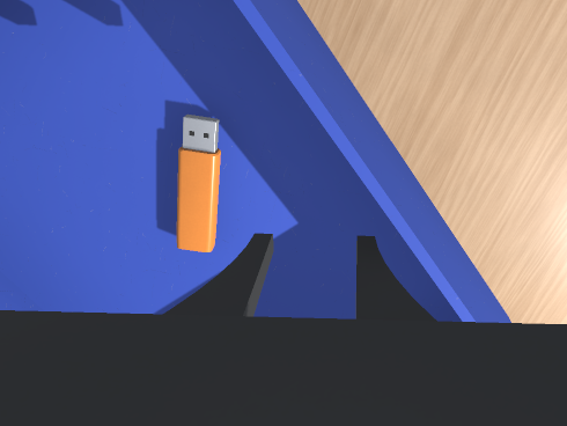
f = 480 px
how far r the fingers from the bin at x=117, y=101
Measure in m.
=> The gap between the jaw tips and the bin at x=117, y=101 is about 0.104 m.
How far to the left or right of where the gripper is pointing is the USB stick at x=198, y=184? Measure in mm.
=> Compared with the fingertips, the USB stick at x=198, y=184 sits off to the side by 49 mm left.
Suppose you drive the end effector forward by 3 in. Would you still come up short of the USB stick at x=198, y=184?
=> no
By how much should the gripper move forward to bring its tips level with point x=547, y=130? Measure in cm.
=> The remaining forward travel before the fingers are even with point x=547, y=130 is 6.9 cm.
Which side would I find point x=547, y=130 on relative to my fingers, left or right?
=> Measured against the claw, point x=547, y=130 lies right.
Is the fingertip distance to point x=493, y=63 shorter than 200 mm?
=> yes
